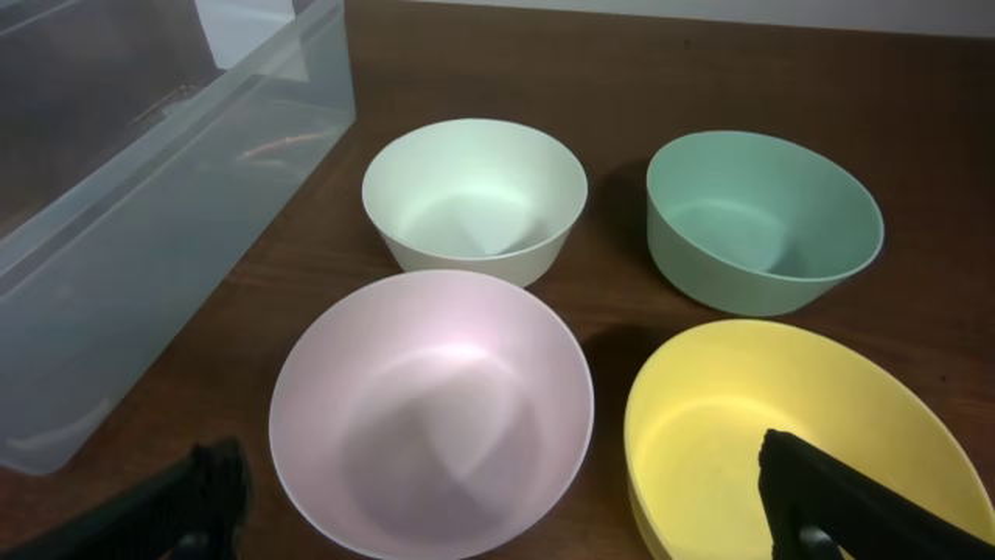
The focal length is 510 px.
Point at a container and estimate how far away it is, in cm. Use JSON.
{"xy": [474, 185], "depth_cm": 33.2}
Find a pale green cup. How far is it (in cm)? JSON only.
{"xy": [765, 226], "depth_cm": 31.9}
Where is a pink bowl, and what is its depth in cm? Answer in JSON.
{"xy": [432, 406], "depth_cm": 23.7}
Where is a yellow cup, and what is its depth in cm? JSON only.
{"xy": [740, 378], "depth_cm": 23.0}
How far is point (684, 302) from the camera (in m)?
0.281
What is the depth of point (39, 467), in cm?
20.7
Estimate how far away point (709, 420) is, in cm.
23.3
